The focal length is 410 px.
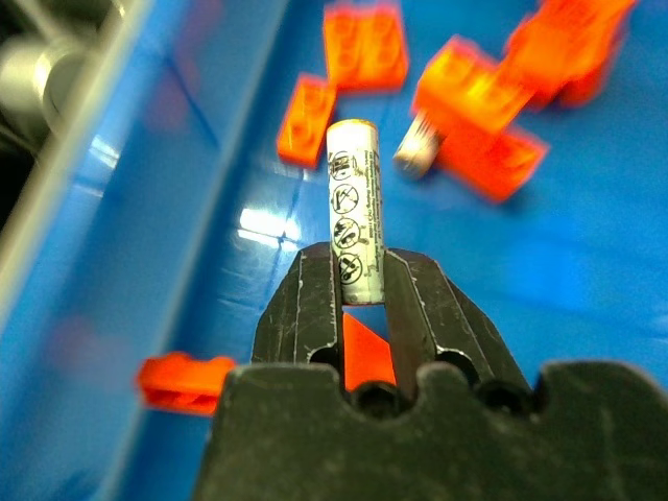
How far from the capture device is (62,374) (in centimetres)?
9.7

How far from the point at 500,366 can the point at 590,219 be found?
128mm

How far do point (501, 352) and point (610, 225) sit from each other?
0.424 ft

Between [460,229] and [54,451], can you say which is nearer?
[54,451]

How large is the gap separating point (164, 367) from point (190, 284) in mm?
31

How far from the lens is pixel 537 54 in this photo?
160mm

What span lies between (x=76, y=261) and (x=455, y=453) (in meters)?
0.09

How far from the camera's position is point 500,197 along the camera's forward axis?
0.16 metres

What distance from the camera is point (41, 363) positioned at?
3.61 inches

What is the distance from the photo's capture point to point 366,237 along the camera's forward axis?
0.11m

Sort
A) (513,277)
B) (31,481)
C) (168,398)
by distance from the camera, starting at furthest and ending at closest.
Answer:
(513,277) → (168,398) → (31,481)

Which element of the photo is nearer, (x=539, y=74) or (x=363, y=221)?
(x=363, y=221)

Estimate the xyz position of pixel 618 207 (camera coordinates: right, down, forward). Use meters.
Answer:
(0.117, -0.017, 0.165)

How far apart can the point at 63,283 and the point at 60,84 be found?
0.23 metres

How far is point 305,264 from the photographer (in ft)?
0.31

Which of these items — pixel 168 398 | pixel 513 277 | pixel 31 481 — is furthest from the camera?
pixel 513 277

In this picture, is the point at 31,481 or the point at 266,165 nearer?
the point at 31,481

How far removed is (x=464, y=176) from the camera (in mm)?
162

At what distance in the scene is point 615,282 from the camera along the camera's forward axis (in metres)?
0.15

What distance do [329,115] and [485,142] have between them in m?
0.06

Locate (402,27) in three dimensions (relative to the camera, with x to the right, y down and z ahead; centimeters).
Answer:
(3.4, -10.3, 19.0)

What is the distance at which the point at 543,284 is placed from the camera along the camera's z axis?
0.507 feet

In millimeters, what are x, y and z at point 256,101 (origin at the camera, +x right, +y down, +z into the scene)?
(-29, -60, 166)
